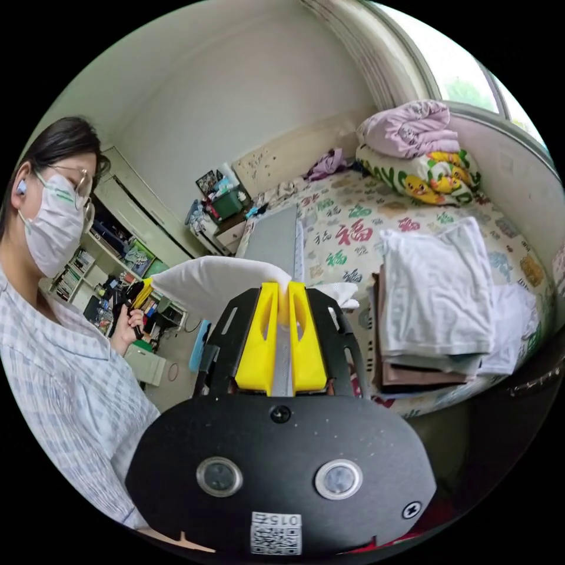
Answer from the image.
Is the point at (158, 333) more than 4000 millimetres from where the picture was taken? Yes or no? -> no
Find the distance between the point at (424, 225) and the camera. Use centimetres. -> 60.5 centimetres
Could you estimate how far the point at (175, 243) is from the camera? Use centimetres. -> 228.4 centimetres
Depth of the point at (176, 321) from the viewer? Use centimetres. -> 201.6 centimetres
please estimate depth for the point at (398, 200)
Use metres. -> 0.795 metres
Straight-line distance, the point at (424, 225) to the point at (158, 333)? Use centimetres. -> 332.9 centimetres
